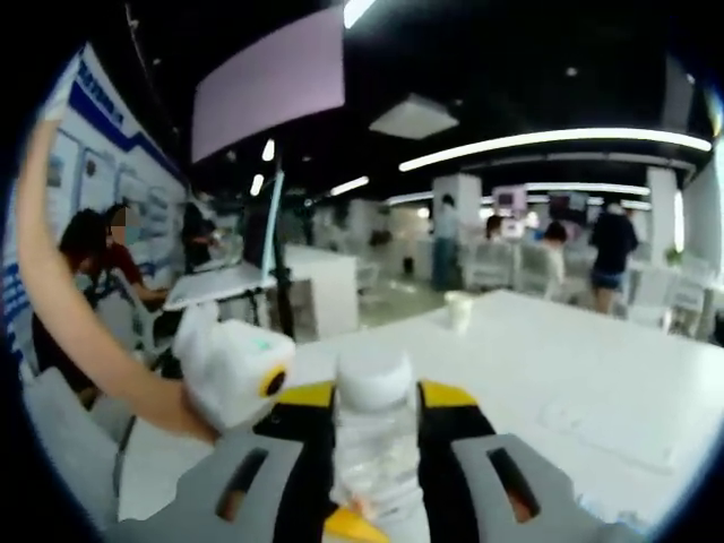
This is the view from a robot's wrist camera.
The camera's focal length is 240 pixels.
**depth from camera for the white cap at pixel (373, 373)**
Around 10 cm.

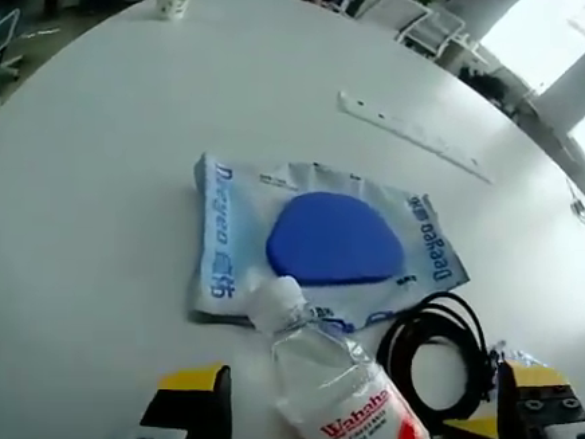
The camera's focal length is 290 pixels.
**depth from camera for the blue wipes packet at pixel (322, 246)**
Around 20 cm.

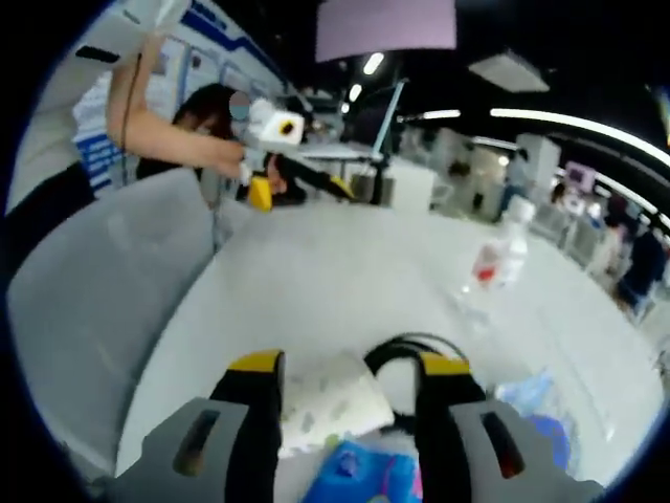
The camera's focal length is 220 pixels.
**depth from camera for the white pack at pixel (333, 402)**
Around 11 cm.

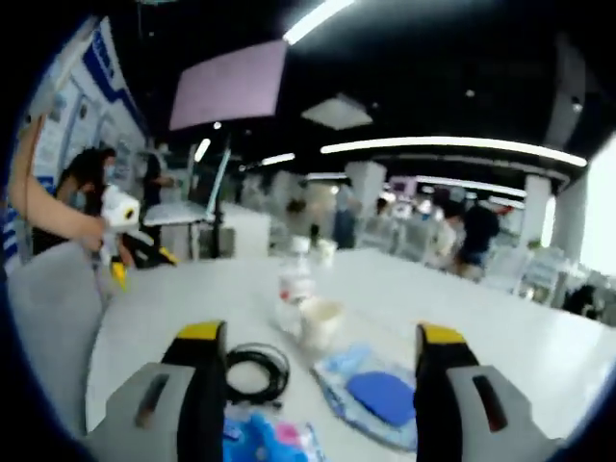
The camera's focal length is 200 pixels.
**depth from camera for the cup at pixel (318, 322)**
Around 28 cm.

